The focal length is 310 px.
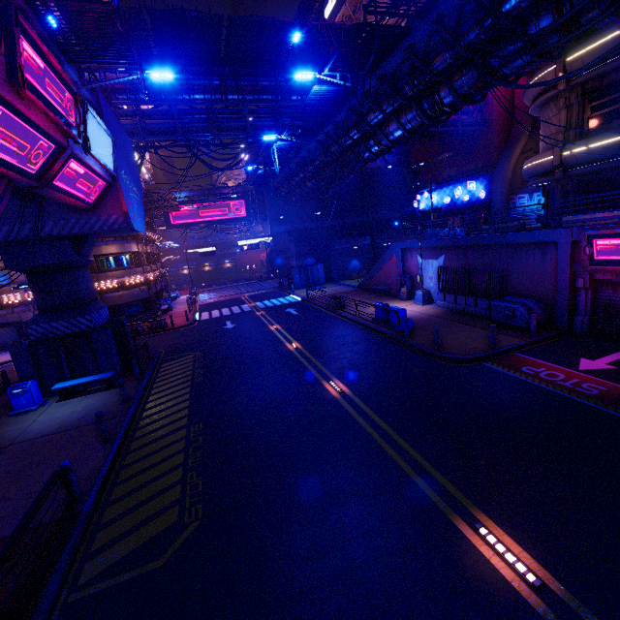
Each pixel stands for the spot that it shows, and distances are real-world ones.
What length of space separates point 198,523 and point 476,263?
18.9 m

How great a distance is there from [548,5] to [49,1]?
13.5m

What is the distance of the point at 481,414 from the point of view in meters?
9.48

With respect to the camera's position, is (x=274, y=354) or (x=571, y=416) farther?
(x=274, y=354)

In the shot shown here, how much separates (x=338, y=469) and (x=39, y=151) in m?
11.8

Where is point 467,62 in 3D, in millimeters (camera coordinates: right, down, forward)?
(5645, -8876, 11117)

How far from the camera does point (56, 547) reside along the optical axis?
659cm

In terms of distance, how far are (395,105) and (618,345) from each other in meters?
14.1

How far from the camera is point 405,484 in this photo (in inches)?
286

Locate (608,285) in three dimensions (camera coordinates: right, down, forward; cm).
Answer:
(1280, -106, 1327)

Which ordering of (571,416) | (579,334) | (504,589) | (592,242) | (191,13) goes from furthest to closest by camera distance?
(191,13), (579,334), (592,242), (571,416), (504,589)

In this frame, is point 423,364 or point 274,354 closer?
point 423,364

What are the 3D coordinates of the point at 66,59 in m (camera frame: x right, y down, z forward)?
(-8.05, -8.27, 10.24)

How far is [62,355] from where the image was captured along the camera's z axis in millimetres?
14820

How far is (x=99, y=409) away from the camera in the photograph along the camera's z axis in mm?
12992

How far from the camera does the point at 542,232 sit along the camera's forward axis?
14.6m

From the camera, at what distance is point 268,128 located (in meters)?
24.2

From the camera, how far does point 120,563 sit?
20.7ft

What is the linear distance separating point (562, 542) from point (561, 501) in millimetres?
1012

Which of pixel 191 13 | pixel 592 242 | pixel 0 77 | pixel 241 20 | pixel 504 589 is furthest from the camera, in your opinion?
pixel 241 20

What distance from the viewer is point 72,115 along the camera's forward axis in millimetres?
9203

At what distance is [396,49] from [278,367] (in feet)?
46.4

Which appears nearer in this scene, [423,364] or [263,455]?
[263,455]
